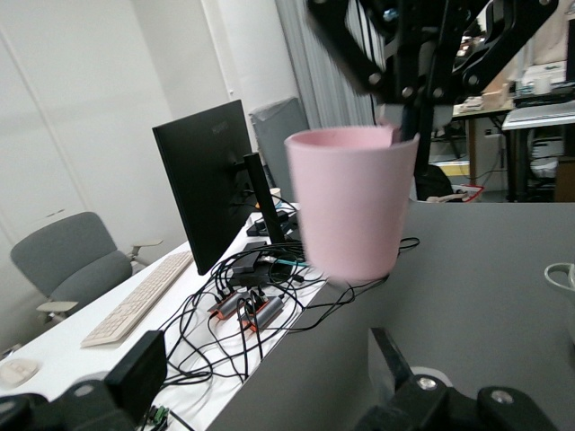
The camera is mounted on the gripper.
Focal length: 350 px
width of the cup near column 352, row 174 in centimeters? around 7.6 centimeters
